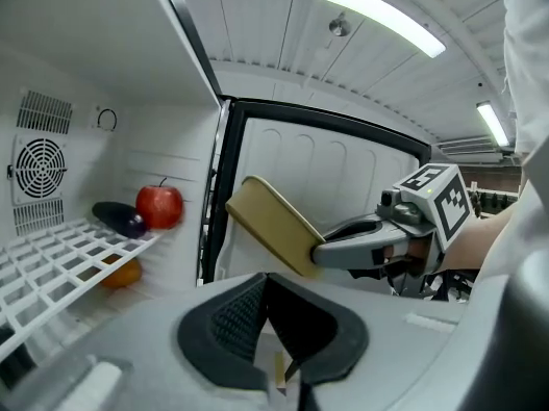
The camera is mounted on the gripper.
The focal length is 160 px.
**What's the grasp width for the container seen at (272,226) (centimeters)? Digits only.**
5.3

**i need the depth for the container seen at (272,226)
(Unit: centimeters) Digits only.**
17.0

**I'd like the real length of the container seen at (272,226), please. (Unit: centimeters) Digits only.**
11.1

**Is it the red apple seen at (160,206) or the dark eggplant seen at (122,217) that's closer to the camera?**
dark eggplant

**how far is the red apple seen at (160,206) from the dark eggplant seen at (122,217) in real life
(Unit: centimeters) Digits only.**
5.9

